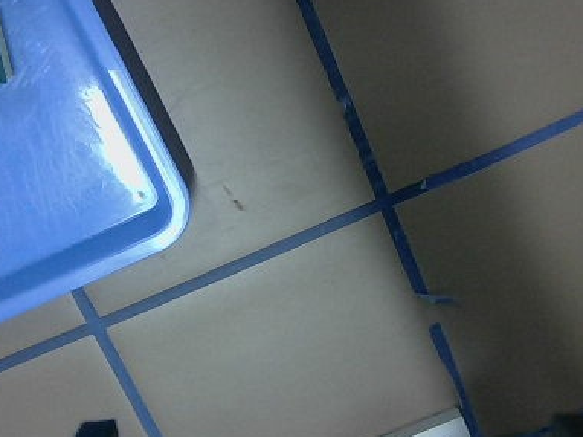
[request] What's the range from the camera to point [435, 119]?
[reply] 524mm
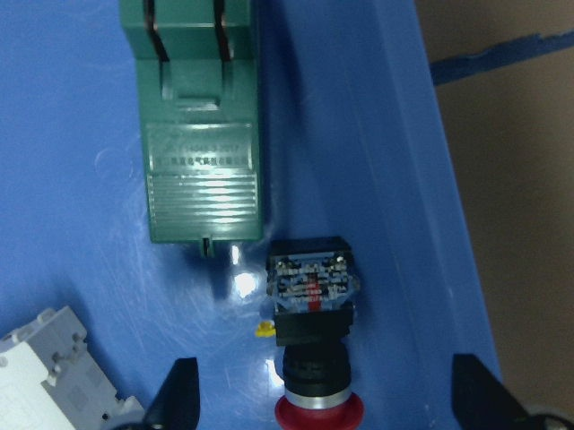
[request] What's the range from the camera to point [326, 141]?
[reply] 182mm
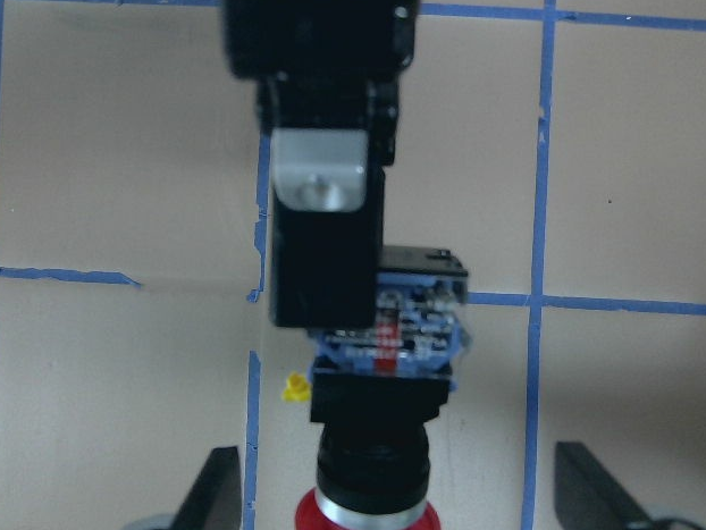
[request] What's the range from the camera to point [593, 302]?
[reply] 451mm
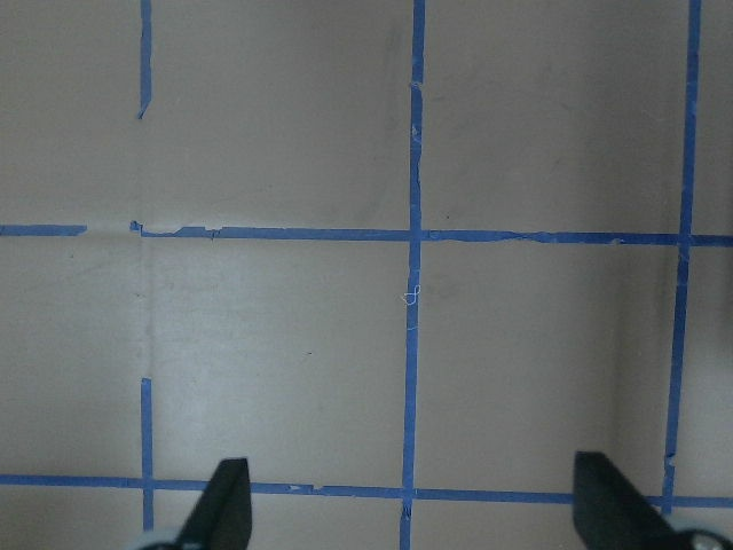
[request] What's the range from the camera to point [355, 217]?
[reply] 482mm
